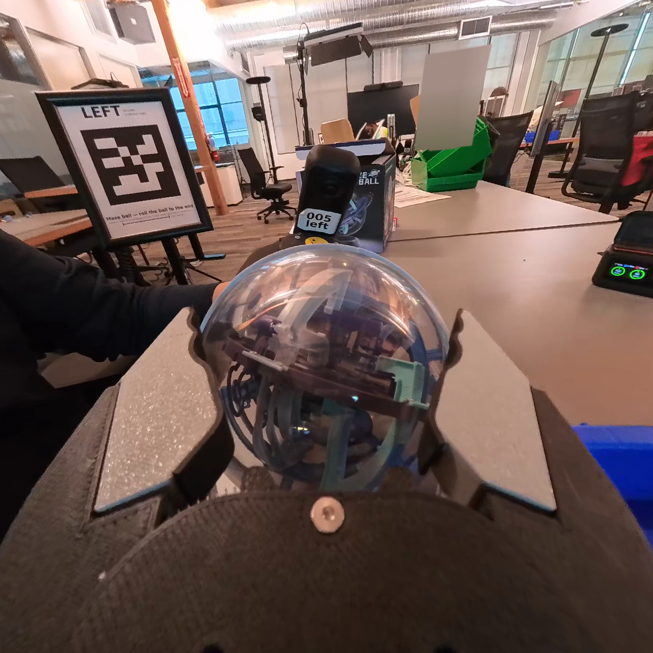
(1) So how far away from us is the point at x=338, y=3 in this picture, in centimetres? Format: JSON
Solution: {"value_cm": 473.2}
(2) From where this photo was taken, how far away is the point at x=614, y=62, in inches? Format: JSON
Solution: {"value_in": 185.1}
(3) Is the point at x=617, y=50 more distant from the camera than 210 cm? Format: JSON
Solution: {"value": true}
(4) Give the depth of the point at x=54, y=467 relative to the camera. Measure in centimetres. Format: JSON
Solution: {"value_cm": 6.1}
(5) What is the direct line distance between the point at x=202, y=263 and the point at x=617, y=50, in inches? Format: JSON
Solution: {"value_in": 300.8}
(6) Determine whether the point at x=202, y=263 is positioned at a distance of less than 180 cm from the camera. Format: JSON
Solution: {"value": false}
